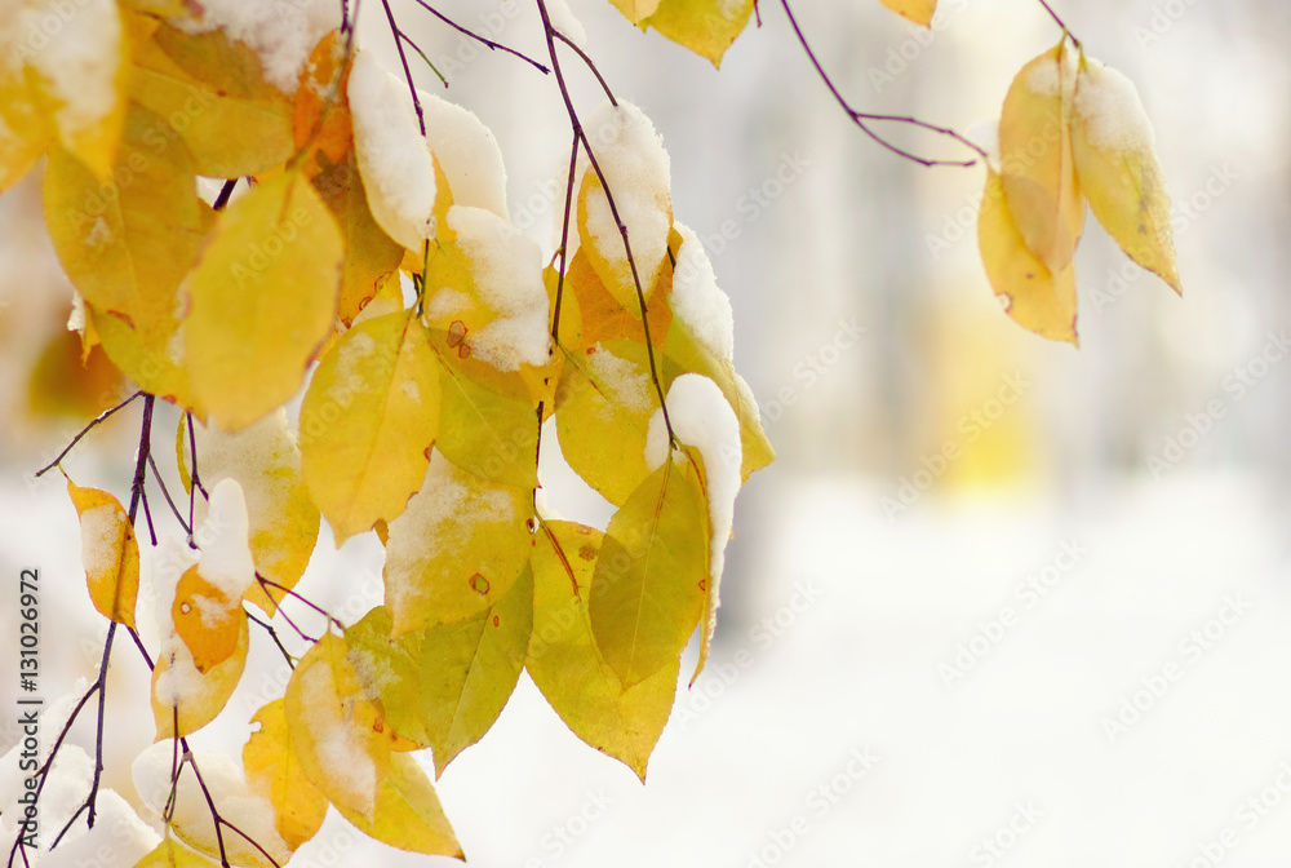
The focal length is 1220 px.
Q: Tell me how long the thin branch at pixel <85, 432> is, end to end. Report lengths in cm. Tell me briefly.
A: About 3.5 cm, I think.
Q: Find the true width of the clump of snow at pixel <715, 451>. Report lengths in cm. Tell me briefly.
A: Roughly 1.9 cm.
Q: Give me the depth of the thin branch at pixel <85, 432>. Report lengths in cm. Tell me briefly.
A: Roughly 31.8 cm.
